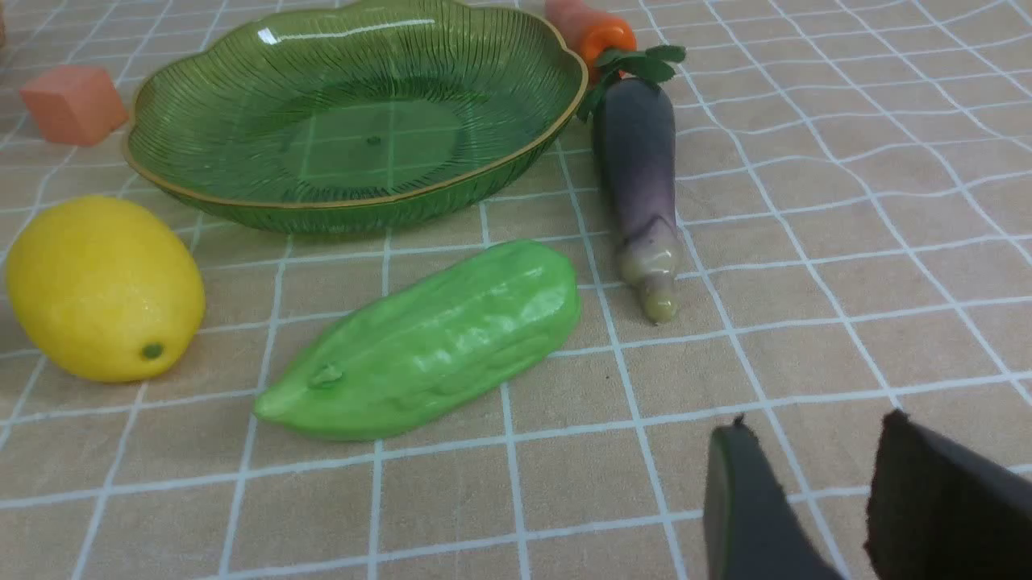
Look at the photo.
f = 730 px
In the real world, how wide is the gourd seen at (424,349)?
0.047 m
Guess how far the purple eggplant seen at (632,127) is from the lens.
0.368 m
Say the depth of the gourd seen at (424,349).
0.252 m
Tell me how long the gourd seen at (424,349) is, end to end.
0.118 m
